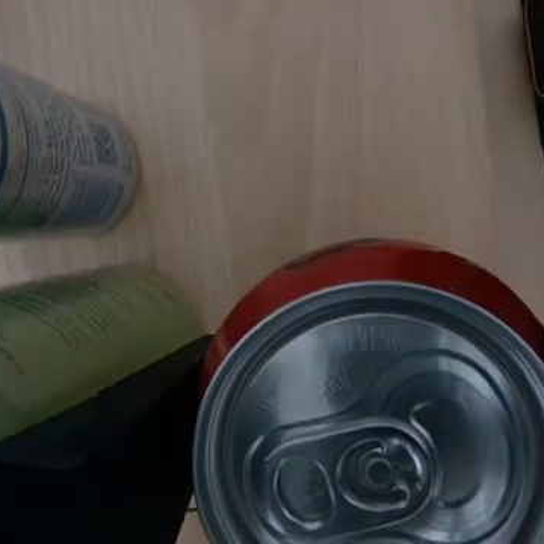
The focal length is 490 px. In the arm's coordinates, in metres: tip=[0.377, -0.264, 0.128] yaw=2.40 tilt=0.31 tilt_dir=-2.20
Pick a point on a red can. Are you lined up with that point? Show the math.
Red can: at (377, 408)
Where the gripper would land: (378, 361)
Offset right in the image ≈ -0.001 m
Offset up in the image ≈ 0.000 m
Image right, in the arm's axes = (cos(yaw), sin(yaw)) = (cos(2.40), sin(2.40)) = (-0.737, 0.675)
Image up, in the arm's axes = (-sin(yaw), cos(yaw)) = (-0.675, -0.737)
Move = offset right × image right + offset up × image up = -0.001 × (-0.737, 0.675) + 0.000 × (-0.675, -0.737) = (0.001, -0.001) m
Goal = tip + move = (0.377, -0.264) + (0.001, -0.001) = (0.378, -0.265) m
Length of the move = √(0.001² + (-0.001)²) = 0.001 m
Lined up (within 0.02 m)? 0.001 < 0.02, so yes
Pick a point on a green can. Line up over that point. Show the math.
Green can: at (12, 355)
Where the gripper would land: (378, 361)
Offset right in the image ≈ -0.074 m
Offset up in the image ≈ 0.004 m
Image right, in the arm's axes = (cos(yaw), sin(yaw)) = (cos(2.40), sin(2.40)) = (-0.737, 0.675)
Image up, in the arm's axes = (-sin(yaw), cos(yaw)) = (-0.675, -0.737)
Move = offset right × image right + offset up × image up = -0.074 × (-0.737, 0.675) + 0.004 × (-0.675, -0.737) = (0.052, -0.053) m
Goal = tip + move = (0.377, -0.264) + (0.052, -0.053) = (0.429, -0.317) m
Length of the move = √(0.052² + (-0.053)²) = 0.074 m
Lined up to begin with (within 0.02 m)? 0.074 ≥ 0.02, so no
